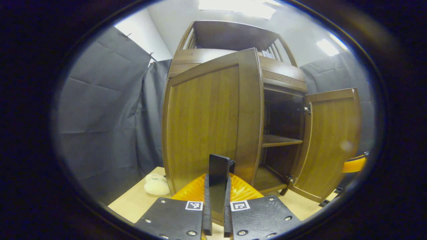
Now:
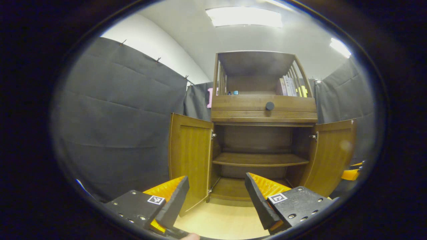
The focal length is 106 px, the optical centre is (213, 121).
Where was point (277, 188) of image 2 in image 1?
on the gripper
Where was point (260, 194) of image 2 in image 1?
on the gripper
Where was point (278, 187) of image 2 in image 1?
on the gripper
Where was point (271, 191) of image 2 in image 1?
on the gripper
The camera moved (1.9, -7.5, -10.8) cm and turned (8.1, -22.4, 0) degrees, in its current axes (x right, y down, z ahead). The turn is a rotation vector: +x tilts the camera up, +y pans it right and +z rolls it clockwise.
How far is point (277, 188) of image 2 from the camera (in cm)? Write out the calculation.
Same point in image 1: it moves with the camera, so can't triangulate
Depth ≈ 8.0 cm
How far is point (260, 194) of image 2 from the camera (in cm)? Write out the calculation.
Same point in image 1: it moves with the camera, so can't triangulate
Depth ≈ 8.0 cm
